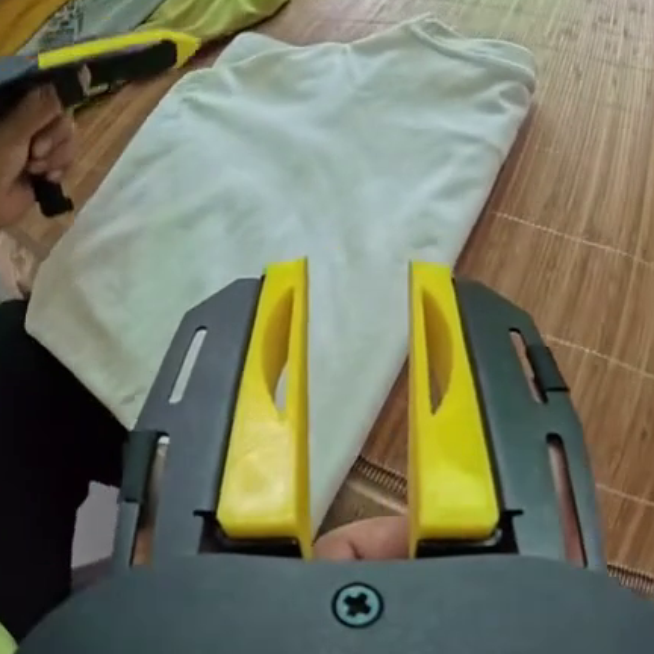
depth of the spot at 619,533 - 158 millimeters
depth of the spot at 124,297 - 270 millimeters
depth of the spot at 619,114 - 226 millimeters
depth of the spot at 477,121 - 233 millimeters
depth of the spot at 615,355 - 185 millimeters
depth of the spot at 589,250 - 207 millimeters
